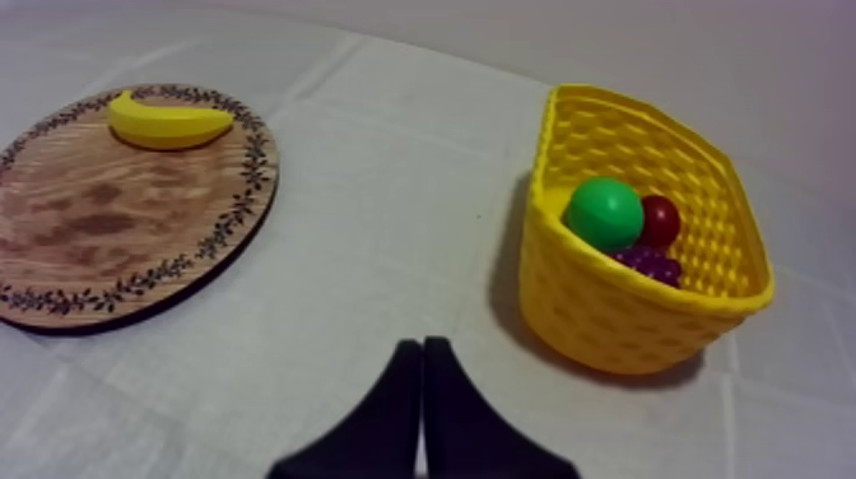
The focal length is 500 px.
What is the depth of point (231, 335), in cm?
28.3
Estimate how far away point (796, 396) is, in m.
0.330
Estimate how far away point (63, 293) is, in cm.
26.2
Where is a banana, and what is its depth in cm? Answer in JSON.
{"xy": [156, 126], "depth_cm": 36.8}
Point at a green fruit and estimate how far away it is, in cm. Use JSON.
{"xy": [604, 213], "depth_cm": 36.0}
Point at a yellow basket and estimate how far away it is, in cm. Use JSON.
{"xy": [628, 325], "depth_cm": 26.4}
